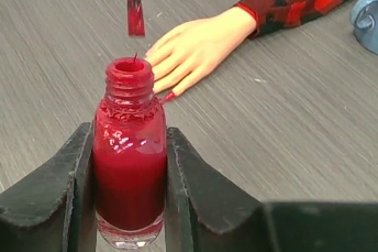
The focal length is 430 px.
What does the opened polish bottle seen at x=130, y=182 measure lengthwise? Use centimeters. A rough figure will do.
close to 5 cm
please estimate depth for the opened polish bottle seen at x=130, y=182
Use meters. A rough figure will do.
Looks like 0.11 m.
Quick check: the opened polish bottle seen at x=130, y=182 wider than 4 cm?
no
